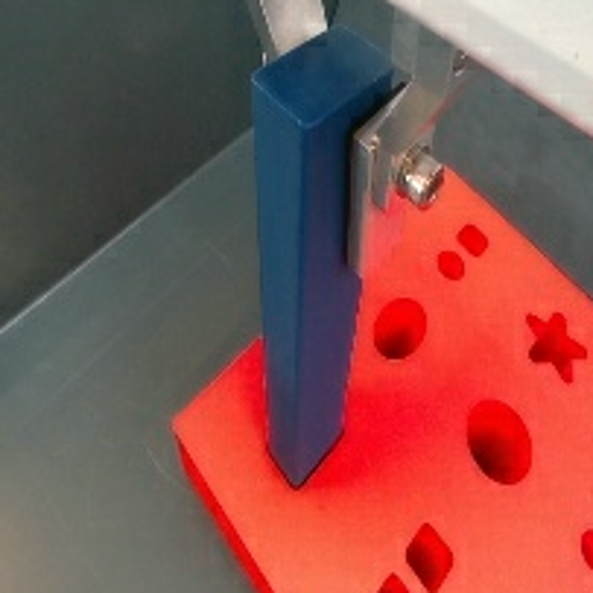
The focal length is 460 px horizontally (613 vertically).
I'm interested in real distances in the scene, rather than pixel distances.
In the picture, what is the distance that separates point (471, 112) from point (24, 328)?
1.156 feet

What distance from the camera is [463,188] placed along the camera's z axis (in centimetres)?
31.5

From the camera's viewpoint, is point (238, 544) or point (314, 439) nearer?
point (314, 439)

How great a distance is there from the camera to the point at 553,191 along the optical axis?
34.4 cm

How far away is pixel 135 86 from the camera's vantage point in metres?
0.313

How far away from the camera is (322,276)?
0.447ft

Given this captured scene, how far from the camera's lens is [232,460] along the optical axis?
21.9 centimetres

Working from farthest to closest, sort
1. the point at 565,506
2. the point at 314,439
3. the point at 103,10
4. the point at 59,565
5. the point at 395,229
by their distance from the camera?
the point at 103,10
the point at 59,565
the point at 565,506
the point at 314,439
the point at 395,229

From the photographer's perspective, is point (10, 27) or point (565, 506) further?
point (10, 27)

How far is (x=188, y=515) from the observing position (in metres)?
0.254

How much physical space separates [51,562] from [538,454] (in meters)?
0.258

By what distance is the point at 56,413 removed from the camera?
0.275m

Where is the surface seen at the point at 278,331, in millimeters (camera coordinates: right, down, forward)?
(-6, 9, 154)

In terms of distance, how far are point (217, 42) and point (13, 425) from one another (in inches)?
9.41

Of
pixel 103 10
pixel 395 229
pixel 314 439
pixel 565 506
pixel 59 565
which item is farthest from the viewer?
pixel 103 10

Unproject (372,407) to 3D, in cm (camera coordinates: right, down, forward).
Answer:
(4.0, 4.4, 23.6)

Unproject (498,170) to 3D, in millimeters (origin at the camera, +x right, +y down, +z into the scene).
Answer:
(165, -77, 364)

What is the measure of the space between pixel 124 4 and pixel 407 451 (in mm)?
263

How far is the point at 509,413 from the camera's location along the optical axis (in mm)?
243

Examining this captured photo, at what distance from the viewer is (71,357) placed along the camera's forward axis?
29.2cm

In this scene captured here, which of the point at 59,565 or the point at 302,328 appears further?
the point at 59,565

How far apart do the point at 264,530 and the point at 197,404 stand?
58mm

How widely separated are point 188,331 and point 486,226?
0.206 m
